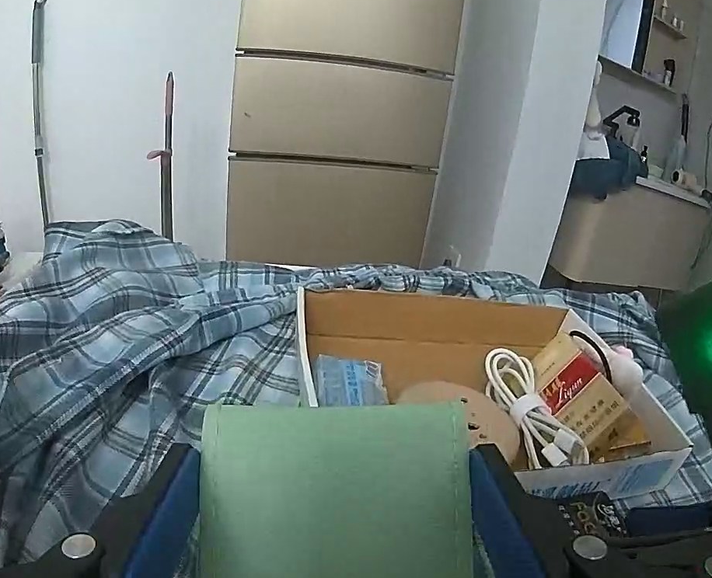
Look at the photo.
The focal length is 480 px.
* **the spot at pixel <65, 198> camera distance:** 145 centimetres
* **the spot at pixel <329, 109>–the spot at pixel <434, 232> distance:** 85 centimetres
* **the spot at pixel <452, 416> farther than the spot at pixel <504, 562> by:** 4 centimetres
